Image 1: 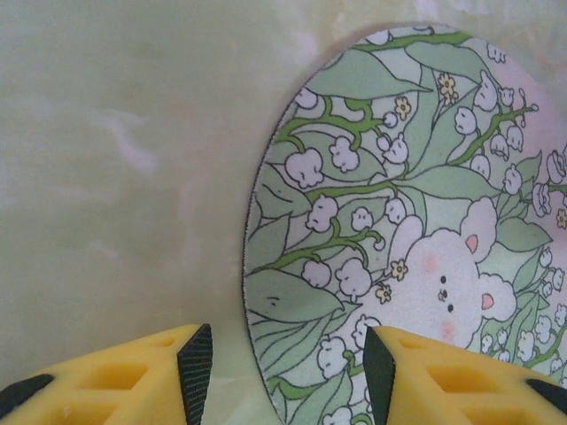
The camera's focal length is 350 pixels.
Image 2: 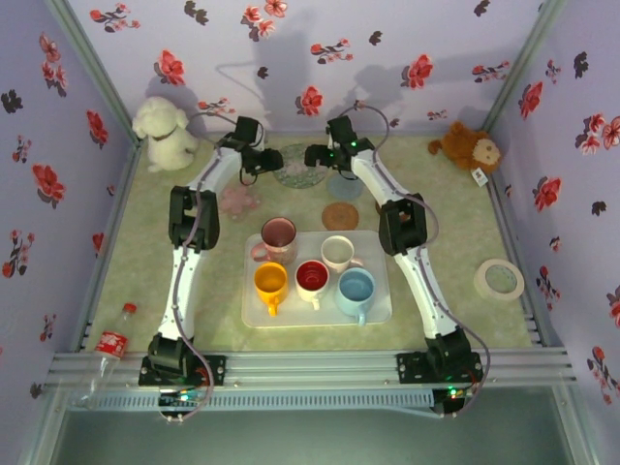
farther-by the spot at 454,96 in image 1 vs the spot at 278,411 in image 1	3.5 centimeters
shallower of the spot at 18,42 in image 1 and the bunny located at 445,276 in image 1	The spot at 18,42 in image 1
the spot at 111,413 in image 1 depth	5.6 centimeters
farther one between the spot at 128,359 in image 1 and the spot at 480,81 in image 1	The spot at 480,81 in image 1
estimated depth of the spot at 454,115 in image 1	13.6 centimeters
